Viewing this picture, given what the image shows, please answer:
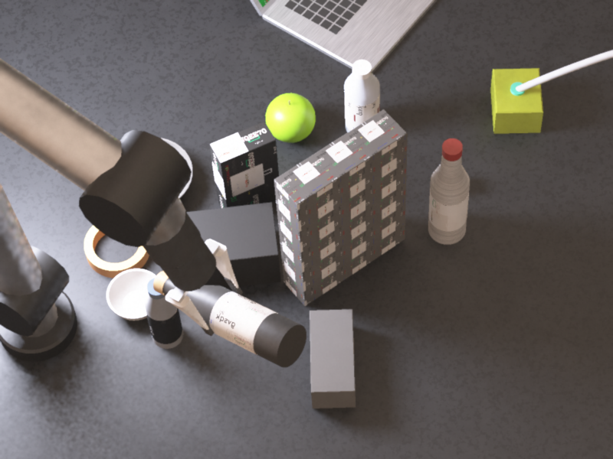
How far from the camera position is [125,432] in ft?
8.25

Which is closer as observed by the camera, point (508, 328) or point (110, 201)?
point (110, 201)

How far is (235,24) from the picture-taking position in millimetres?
2916

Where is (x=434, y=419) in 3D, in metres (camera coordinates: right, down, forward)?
(0.192, 0.284, 2.506)

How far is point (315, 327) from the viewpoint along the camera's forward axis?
253.2cm

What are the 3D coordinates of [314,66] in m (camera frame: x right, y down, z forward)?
(0.014, -0.278, 2.861)

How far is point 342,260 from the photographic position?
2.58m

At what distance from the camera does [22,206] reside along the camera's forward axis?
2.73 meters

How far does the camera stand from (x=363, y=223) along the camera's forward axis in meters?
2.54

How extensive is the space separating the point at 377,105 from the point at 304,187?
38.7cm

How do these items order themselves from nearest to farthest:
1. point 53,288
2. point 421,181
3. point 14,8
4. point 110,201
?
point 110,201 < point 53,288 < point 421,181 < point 14,8

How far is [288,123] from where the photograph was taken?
8.930 ft

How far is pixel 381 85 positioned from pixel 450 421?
0.63 m

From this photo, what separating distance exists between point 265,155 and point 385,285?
27.7 centimetres

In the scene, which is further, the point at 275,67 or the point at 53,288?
the point at 275,67

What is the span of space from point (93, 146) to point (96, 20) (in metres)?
1.02

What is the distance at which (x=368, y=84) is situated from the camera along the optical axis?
267.1 centimetres
